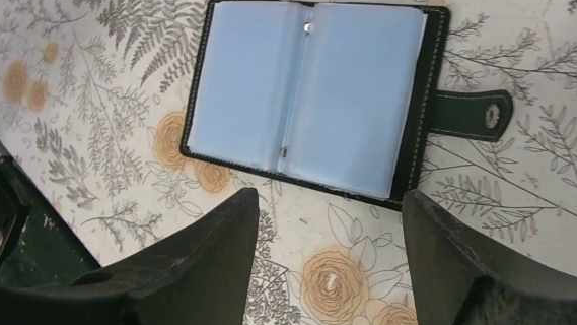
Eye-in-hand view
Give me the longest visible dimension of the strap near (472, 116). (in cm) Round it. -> 4
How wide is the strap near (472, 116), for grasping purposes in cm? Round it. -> 2
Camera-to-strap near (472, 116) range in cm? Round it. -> 21
